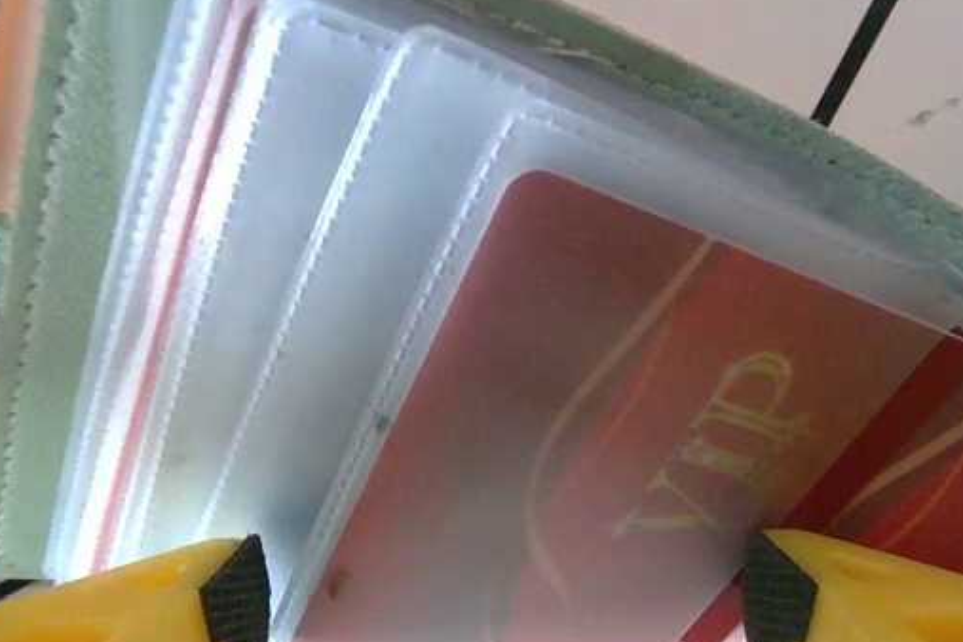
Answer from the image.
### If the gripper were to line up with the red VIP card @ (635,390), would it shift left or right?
Should be right.

